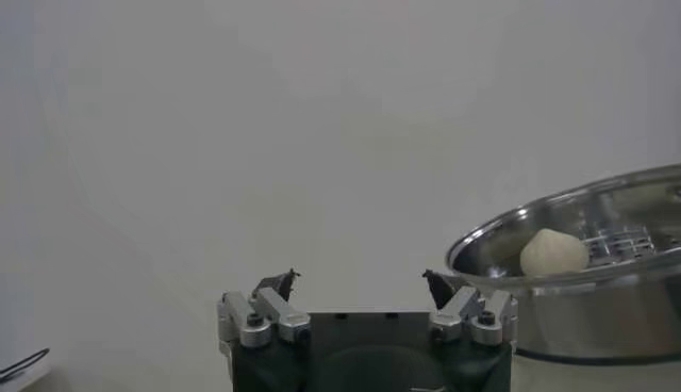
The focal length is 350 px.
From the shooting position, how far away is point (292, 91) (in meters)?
0.60

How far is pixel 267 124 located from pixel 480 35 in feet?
1.34

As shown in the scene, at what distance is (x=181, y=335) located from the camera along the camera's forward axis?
638 mm

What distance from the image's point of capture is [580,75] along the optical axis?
0.64 meters

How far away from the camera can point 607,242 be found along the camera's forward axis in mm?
438

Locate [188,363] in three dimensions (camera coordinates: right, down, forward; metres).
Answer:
(-0.285, 0.308, 0.644)

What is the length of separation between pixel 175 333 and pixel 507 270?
1.883 feet

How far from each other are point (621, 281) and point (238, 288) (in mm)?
558

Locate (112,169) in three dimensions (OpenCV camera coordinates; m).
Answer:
(-0.401, -0.048, 0.605)

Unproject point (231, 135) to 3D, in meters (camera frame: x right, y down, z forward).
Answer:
(-0.192, -0.107, 0.607)

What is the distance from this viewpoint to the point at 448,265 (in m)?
0.38

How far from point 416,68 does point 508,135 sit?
0.678 feet

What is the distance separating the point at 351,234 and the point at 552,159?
0.40 m

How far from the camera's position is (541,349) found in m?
0.28

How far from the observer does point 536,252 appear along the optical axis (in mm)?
414

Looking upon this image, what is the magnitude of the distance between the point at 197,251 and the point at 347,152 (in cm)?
32.0

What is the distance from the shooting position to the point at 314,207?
62.2 cm

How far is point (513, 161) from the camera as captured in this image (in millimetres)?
639
